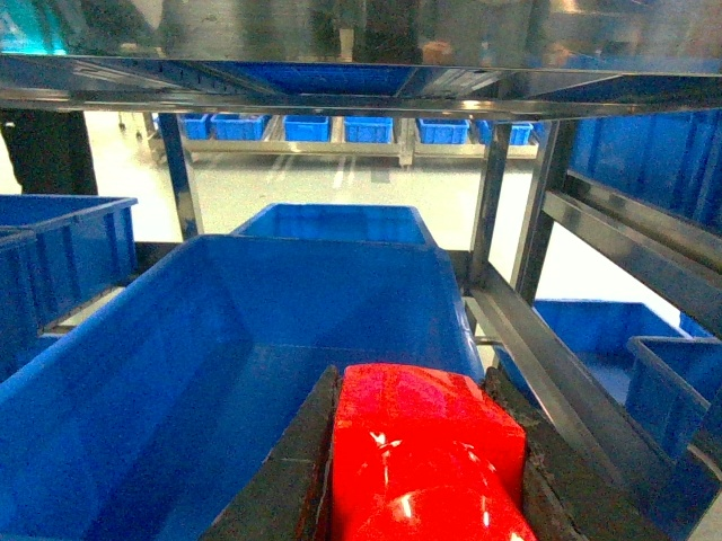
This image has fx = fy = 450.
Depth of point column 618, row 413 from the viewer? 0.499m or so.
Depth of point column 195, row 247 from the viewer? 0.568m or so.
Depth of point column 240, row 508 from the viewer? 0.063m or so.
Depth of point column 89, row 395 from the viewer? 0.370m or so.
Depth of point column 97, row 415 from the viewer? 0.381m or so.
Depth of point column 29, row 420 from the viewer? 0.310m or so.
